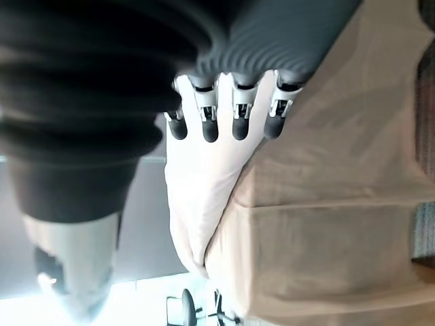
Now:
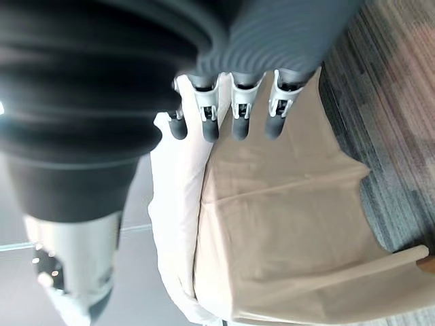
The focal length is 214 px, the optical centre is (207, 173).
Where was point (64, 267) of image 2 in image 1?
on the gripper
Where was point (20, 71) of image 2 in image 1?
on the gripper
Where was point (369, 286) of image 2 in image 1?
[393, 317]
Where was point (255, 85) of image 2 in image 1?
on the gripper
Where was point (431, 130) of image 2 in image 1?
out of view
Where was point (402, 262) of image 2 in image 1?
[433, 300]
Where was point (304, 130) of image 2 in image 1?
[382, 132]
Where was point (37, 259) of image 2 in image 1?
on the gripper
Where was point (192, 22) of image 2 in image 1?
on the gripper
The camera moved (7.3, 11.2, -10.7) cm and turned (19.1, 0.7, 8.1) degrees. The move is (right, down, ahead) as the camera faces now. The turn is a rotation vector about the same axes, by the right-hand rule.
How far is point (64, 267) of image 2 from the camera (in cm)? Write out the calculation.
Match in image 1: it moves with the camera, so can't triangulate
Depth by eye ≈ 6.5 cm
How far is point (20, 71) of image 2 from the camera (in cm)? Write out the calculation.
Match in image 1: it moves with the camera, so can't triangulate
Depth by eye ≈ 4.7 cm
